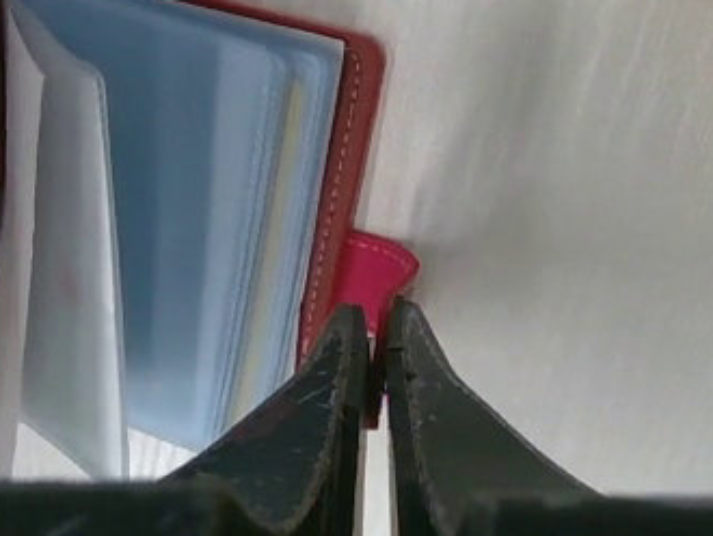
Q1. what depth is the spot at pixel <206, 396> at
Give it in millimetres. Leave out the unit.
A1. 195

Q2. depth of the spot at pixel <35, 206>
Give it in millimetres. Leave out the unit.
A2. 184

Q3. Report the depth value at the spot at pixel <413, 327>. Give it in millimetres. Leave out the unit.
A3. 129

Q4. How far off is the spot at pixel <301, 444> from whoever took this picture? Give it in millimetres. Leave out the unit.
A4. 87

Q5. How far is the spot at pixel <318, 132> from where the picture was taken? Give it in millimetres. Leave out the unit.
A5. 169

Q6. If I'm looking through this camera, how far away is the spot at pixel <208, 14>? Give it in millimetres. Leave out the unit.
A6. 165

